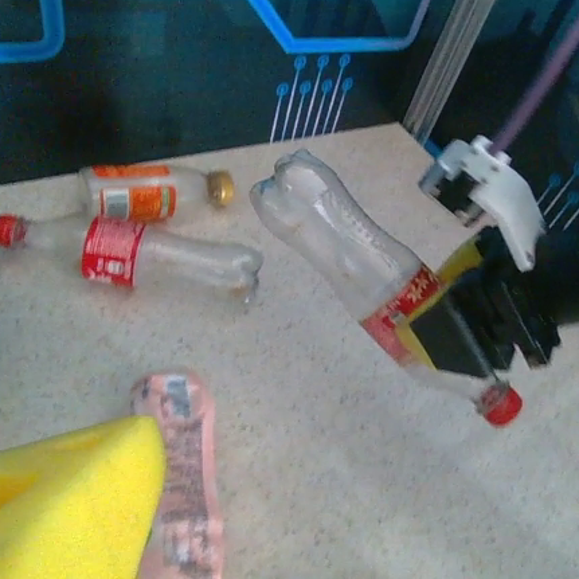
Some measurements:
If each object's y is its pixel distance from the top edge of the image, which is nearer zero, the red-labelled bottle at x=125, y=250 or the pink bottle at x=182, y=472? the red-labelled bottle
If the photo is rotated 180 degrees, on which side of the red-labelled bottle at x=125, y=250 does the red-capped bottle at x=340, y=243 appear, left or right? left
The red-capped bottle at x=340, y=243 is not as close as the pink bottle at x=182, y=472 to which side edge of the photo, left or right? left
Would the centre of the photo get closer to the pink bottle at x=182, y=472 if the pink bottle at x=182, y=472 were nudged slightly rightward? yes
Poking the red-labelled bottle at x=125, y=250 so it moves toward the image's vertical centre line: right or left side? left
